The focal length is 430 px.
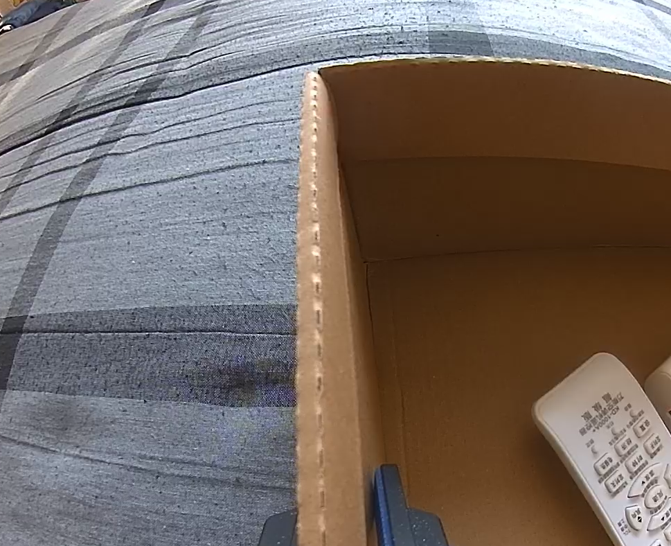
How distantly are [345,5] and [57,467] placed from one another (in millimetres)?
502

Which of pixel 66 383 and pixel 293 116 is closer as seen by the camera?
pixel 66 383

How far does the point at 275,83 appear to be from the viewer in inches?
13.42

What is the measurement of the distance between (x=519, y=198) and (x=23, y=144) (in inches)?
20.40

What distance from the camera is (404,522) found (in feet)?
0.276

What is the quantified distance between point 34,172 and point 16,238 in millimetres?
97

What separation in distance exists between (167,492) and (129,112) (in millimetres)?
357

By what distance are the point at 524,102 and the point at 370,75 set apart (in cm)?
5.4

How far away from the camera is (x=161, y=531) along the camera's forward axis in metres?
0.152

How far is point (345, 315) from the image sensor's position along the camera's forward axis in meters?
0.094

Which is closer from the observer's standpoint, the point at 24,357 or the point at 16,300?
the point at 24,357

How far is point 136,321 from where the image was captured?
220 mm

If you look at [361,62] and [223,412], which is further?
[223,412]

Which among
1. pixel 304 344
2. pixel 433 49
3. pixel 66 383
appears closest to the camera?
pixel 304 344

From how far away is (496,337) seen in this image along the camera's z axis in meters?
0.183

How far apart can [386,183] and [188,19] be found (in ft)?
1.663

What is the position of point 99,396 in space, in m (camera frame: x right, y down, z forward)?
(-0.127, 0.059, 0.196)

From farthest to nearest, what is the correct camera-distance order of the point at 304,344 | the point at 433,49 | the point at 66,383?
1. the point at 433,49
2. the point at 66,383
3. the point at 304,344

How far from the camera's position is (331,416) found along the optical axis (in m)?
0.072

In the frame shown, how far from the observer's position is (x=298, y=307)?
0.080 m

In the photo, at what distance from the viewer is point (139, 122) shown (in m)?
0.353

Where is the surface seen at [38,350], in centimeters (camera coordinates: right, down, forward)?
(-18.9, 3.7, 22.1)

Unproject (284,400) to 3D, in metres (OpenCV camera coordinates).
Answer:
(-0.023, 0.056, 0.182)
